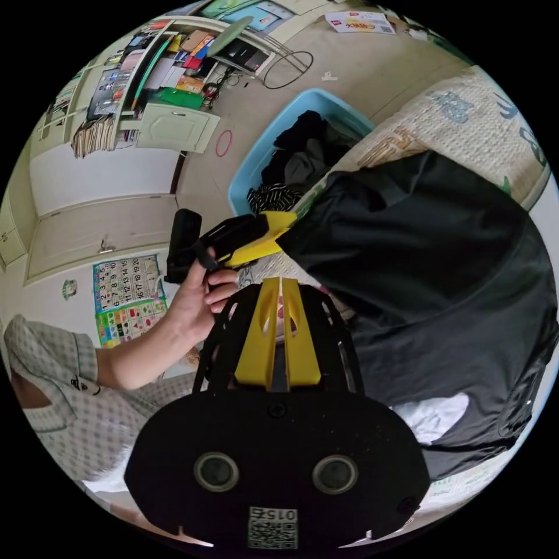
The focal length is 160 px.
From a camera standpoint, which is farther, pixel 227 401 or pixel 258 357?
pixel 258 357

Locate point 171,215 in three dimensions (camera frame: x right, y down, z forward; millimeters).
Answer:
(-1824, -1159, 2214)

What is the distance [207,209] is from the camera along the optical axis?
5.356 ft

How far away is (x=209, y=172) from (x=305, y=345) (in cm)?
207.0

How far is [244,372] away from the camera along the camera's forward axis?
62 millimetres

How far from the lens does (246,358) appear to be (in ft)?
0.219

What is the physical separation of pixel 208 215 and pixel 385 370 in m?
1.962

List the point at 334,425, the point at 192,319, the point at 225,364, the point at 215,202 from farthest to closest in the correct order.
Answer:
the point at 215,202 → the point at 192,319 → the point at 225,364 → the point at 334,425

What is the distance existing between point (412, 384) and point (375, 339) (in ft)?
0.464

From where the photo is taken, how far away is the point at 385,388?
27.3cm

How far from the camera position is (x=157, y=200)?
215.4cm

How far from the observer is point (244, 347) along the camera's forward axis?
0.071m

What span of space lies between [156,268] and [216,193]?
3.921 feet

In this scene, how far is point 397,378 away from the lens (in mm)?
253

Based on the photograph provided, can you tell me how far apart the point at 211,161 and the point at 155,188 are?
1.558 metres

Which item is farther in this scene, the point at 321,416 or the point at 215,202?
the point at 215,202

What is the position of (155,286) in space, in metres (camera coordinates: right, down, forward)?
(-1.507, 0.014, 1.616)

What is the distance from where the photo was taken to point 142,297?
1.486m

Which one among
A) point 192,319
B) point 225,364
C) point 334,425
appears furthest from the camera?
point 192,319

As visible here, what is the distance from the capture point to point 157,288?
1630 millimetres

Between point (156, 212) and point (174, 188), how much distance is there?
0.579 metres

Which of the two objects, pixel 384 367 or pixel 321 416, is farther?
pixel 384 367

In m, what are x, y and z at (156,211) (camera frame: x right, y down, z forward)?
(-2.059, -1.208, 2.072)
